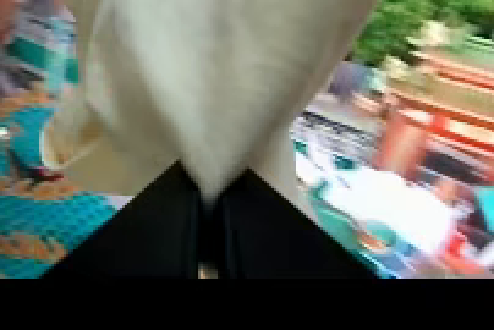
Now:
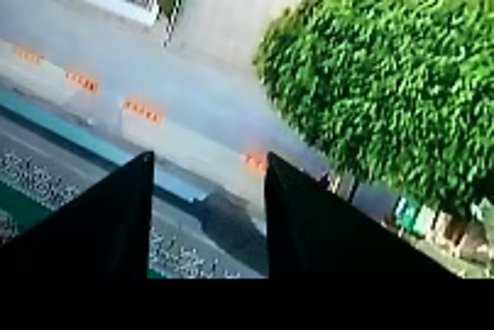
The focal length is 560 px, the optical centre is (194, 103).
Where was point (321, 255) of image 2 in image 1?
on the gripper
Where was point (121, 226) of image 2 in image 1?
on the gripper
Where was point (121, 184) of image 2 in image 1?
on the gripper
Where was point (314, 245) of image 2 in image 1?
on the gripper
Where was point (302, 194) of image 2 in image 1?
on the gripper
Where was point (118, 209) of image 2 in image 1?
on the gripper
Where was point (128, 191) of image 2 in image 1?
on the gripper
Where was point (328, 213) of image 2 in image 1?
on the gripper
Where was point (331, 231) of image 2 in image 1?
on the gripper
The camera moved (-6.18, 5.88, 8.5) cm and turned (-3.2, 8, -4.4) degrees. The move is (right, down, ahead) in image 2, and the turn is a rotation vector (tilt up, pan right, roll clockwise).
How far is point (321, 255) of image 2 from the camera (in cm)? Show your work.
Match in image 1: it moves with the camera, so can't triangulate
Depth by eye ≈ 10.9 cm
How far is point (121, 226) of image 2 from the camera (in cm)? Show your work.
Match in image 1: it moves with the camera, so can't triangulate
Depth by eye ≈ 12.7 cm
